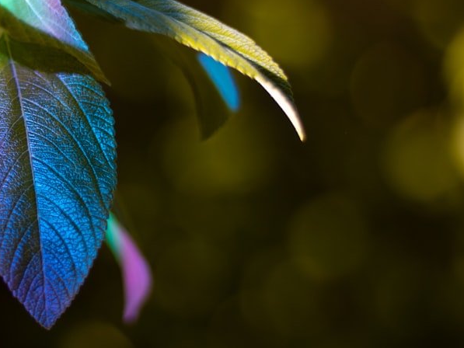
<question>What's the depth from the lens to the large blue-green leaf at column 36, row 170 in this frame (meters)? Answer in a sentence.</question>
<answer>It's 0.205 metres away.</answer>
